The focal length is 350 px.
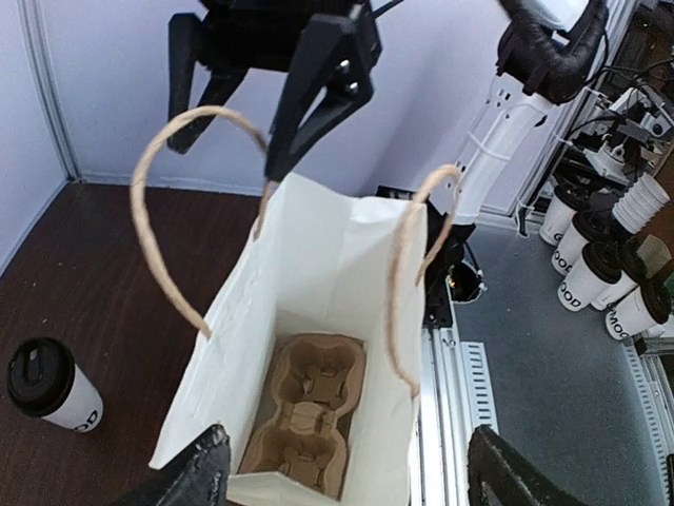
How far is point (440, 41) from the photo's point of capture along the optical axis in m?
0.482

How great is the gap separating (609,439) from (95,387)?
29.51 inches

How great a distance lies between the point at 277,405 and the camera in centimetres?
36.8

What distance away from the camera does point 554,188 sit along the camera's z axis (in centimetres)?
64.0

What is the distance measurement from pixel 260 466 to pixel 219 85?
350 mm

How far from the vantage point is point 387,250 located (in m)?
0.320

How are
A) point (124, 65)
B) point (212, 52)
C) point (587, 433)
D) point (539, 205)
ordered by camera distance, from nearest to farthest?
point (212, 52) → point (587, 433) → point (124, 65) → point (539, 205)

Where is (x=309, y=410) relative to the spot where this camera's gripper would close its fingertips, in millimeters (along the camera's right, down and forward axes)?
(-41, 104, 263)

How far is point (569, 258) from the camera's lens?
595 mm

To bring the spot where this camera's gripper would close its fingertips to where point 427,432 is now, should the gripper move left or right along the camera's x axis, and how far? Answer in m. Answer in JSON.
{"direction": "right", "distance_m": 0.100}

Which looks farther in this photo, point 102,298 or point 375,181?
point 375,181

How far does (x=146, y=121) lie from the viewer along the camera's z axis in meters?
0.572

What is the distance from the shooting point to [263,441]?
34.0 cm

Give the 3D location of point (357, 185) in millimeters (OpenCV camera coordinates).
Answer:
(22, -158, 701)

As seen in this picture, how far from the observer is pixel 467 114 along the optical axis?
58.1 cm

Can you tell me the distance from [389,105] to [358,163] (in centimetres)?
13.3

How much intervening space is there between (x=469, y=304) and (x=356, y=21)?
0.487 meters

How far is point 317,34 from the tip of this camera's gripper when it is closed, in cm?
15.6

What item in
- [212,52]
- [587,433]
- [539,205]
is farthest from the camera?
[539,205]

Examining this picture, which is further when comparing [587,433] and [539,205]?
[539,205]

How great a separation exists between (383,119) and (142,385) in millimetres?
564

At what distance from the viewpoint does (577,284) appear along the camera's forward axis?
20.91 inches

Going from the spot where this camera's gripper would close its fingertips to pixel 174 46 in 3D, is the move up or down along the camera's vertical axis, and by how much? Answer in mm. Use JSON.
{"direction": "up", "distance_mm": 167}

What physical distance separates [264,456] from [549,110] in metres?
0.490

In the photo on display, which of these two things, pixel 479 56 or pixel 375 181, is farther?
pixel 375 181

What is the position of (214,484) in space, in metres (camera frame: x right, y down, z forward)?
(-0.036, 0.060, 0.080)

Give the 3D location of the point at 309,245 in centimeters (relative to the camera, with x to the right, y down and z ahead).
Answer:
(-3.4, -1.7, 32.2)
